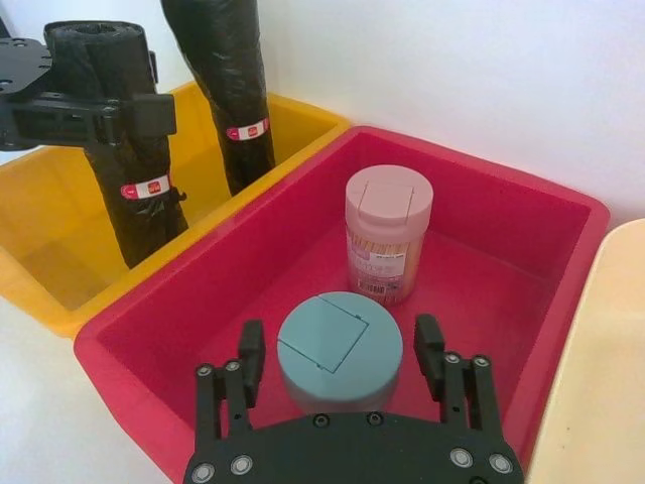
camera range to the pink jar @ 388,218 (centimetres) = 21.1
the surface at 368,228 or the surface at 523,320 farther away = surface at 523,320
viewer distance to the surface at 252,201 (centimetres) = 24.3
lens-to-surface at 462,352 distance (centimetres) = 24.2
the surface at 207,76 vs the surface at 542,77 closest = surface at 542,77
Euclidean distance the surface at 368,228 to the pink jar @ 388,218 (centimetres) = 1.4
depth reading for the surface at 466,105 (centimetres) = 26.2
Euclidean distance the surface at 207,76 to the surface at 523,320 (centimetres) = 26.2
